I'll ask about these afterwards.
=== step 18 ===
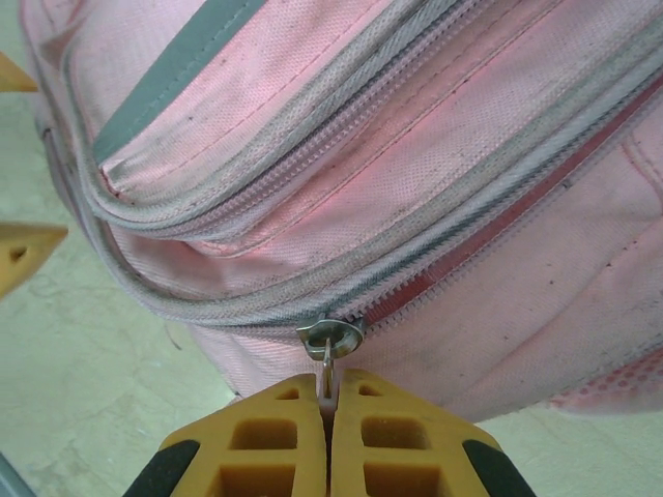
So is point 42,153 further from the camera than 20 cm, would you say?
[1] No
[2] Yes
2

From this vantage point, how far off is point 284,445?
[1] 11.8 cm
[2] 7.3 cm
2

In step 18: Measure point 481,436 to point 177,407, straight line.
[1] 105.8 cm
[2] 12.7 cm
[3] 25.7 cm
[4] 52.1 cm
3

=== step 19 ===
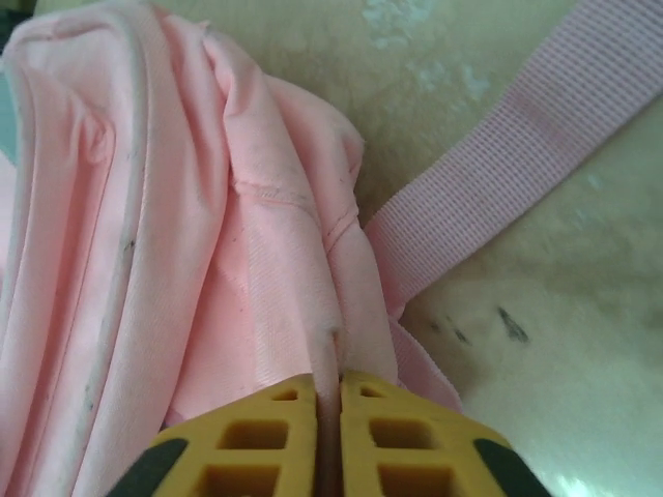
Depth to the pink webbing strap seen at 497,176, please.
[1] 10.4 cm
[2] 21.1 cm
1

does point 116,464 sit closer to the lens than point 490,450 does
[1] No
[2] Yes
1

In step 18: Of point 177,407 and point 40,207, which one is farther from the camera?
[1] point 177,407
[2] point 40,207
2

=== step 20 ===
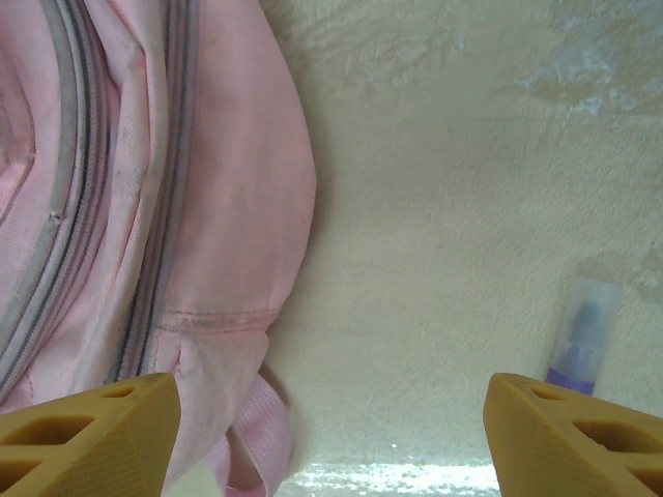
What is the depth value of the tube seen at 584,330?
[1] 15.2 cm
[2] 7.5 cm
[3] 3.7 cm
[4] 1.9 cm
1

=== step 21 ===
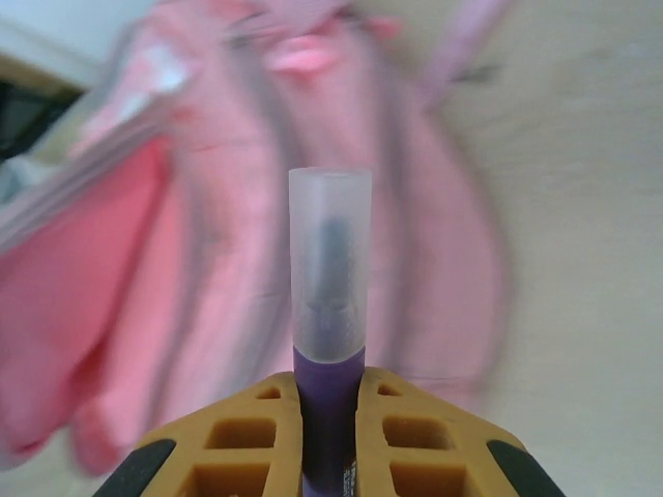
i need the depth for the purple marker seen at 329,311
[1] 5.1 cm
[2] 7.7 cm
2

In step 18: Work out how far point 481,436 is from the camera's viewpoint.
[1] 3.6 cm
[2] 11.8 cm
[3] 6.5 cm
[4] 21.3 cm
3

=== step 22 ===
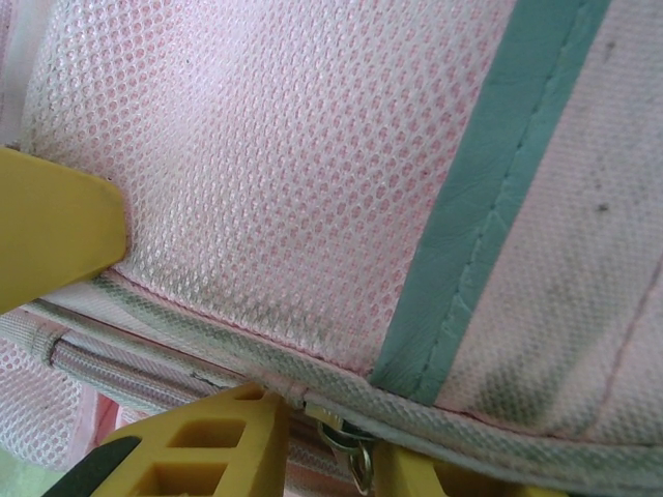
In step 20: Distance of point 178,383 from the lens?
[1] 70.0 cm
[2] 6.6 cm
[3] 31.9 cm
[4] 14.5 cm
4

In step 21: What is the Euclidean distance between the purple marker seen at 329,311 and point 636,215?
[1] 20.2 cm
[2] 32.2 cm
1

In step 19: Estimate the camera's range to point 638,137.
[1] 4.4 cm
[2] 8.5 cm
2

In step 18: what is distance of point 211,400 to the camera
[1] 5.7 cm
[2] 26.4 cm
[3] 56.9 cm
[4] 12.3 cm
2

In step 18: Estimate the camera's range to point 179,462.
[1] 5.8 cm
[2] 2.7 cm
1

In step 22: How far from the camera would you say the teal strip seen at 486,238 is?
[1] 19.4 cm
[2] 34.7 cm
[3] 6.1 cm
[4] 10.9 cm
3

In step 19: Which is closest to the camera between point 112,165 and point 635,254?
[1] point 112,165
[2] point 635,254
2

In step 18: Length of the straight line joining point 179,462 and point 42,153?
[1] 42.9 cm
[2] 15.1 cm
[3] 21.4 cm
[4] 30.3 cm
1

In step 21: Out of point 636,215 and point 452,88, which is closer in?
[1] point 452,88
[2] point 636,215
2

